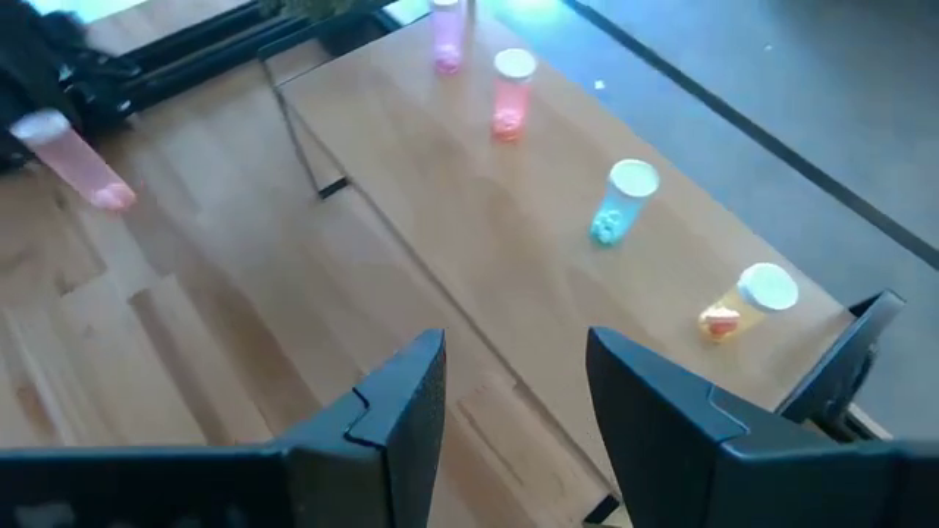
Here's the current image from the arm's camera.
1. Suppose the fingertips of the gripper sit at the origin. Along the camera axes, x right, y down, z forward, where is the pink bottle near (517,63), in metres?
(0.014, -0.151, 0.201)
